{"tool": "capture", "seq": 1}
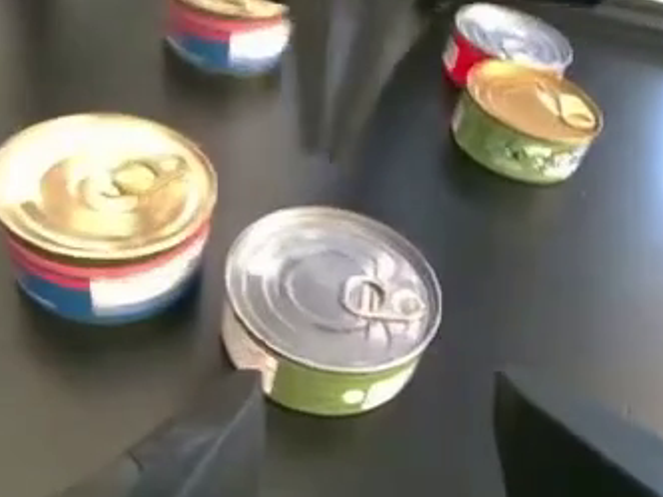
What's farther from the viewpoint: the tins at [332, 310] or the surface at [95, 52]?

the surface at [95, 52]

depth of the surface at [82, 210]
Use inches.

9.6 in

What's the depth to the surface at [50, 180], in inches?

9.9 in

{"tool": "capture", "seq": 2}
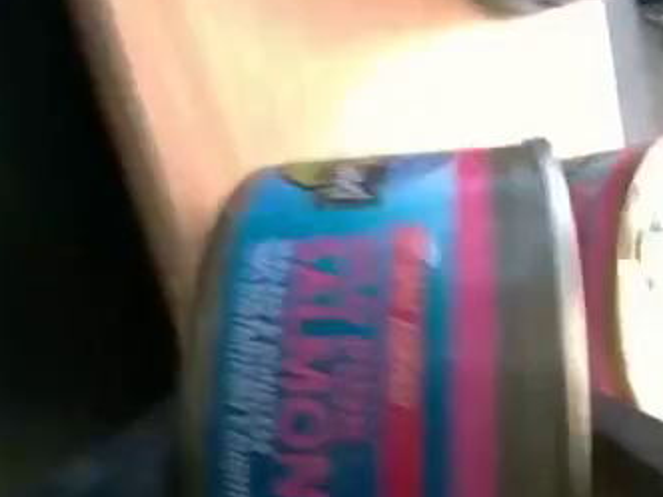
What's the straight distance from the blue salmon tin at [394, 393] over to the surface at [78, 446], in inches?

4.4 in

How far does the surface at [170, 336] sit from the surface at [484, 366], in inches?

4.6 in

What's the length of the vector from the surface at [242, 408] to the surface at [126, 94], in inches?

2.8 in

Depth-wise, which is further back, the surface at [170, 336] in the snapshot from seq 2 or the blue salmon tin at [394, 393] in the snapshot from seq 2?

the surface at [170, 336] in the snapshot from seq 2

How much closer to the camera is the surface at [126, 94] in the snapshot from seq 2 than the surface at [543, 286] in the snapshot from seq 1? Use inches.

8.4 in

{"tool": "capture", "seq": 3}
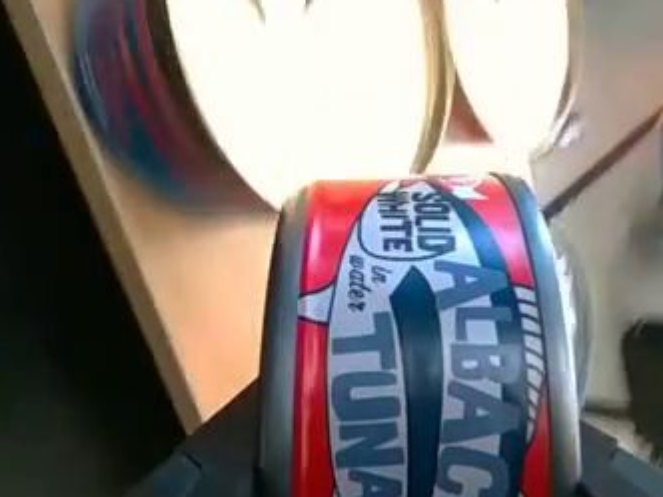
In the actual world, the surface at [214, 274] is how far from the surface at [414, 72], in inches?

2.8 in

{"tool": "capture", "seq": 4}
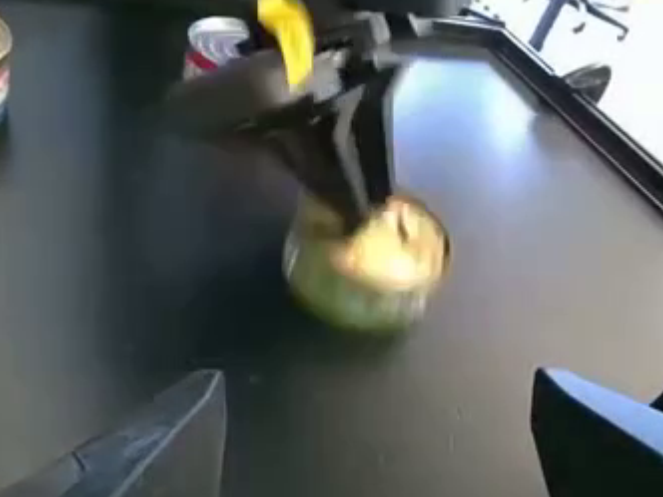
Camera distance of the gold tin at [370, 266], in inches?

12.2 in

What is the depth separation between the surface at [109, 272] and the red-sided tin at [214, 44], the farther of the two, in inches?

5.4 in

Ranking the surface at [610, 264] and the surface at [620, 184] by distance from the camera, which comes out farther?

the surface at [620, 184]

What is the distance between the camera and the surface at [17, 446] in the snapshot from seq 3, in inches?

6.7 in

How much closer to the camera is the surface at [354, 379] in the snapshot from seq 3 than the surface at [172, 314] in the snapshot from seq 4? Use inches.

8.9 in

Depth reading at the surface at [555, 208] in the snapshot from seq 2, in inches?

3.2 in

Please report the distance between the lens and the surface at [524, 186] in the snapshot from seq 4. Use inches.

19.7 in

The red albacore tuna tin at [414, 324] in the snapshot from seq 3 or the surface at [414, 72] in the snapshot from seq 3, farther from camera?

the surface at [414, 72] in the snapshot from seq 3

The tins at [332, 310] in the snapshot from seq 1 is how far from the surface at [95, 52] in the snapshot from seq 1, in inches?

10.8 in

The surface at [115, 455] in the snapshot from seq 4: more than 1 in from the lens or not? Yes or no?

yes

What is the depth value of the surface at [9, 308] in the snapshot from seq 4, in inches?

10.8 in

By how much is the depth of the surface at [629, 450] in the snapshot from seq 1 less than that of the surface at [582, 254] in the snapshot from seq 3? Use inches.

97.5 in

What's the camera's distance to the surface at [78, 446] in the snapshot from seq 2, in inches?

6.1 in

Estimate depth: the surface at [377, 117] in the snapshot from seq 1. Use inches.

16.7 in

